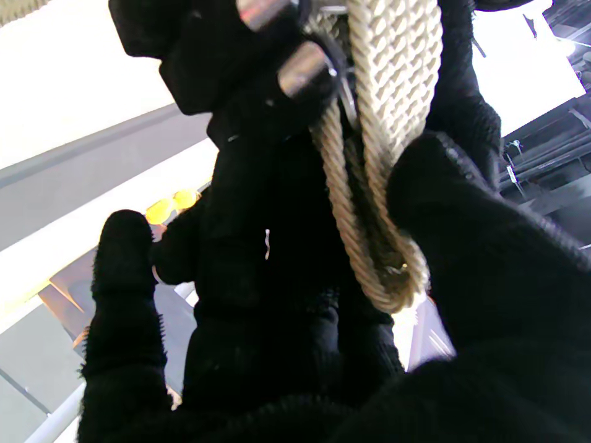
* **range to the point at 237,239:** 10.0 cm
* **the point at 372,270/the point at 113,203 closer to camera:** the point at 372,270
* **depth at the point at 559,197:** 343.1 cm
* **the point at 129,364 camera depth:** 9.6 cm
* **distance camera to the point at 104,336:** 9.9 cm
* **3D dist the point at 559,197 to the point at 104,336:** 426.8 cm
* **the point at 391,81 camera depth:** 8.5 cm
